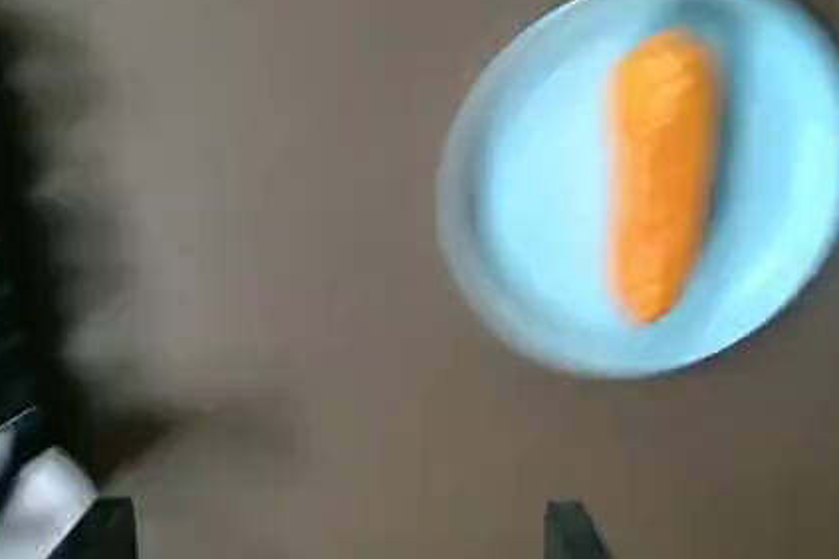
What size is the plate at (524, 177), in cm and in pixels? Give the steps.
Real span: about 19.7 cm
Opposite edges: (467, 294), (836, 48)
Span in pixels = sqrt((836 - 467)^2 + (294 - 48)^2) = 443 px
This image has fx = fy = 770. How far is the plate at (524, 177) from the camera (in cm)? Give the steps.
Distance from the camera = focal length * real span / span in pixels = 770 * 19.7 / 443 = 34.2 cm
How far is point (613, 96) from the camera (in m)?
0.34
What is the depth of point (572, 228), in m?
0.36
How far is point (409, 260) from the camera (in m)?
0.37
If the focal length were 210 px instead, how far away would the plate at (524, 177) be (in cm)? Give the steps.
Distance from the camera = focal length * real span / span in pixels = 210 * 19.7 / 443 = 9.3 cm
